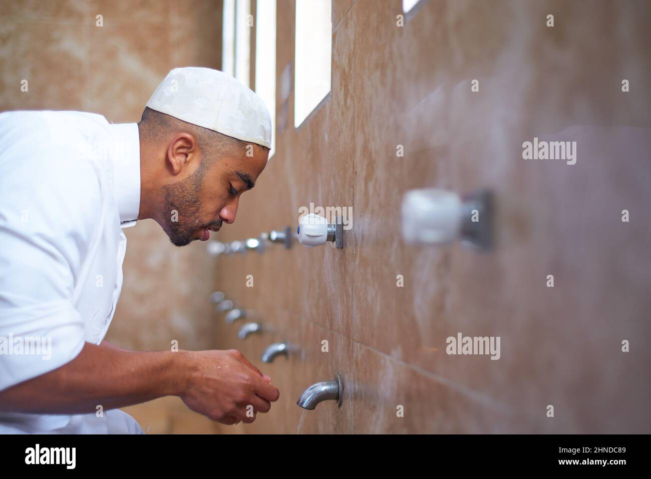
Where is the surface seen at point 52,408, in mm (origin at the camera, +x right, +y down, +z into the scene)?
(-341, 212, 702)

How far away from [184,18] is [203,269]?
1.37m

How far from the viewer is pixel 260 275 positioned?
70.7 inches

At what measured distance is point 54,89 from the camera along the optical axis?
9.65ft

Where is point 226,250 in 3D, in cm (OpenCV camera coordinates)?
(-46, 5, 262)

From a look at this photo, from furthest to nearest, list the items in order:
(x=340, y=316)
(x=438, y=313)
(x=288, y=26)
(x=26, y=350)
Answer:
(x=288, y=26) > (x=340, y=316) > (x=26, y=350) > (x=438, y=313)

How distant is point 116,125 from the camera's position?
3.27ft

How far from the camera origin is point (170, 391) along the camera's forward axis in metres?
0.78

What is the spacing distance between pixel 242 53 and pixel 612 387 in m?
2.26

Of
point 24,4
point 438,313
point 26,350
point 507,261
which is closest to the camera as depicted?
point 507,261

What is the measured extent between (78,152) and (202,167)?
24cm

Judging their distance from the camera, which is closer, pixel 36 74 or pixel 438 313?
pixel 438 313

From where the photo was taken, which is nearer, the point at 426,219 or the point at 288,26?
the point at 426,219

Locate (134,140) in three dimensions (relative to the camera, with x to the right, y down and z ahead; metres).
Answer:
(-0.33, -0.17, 0.98)

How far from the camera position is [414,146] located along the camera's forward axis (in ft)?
1.99

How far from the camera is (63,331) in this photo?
0.67 metres

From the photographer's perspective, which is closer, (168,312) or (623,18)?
(623,18)

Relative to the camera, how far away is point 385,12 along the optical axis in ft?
2.28

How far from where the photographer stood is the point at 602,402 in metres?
0.34

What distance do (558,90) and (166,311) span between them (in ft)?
9.57

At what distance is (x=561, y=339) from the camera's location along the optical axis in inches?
14.6

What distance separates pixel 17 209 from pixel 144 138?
34cm

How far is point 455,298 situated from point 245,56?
203cm
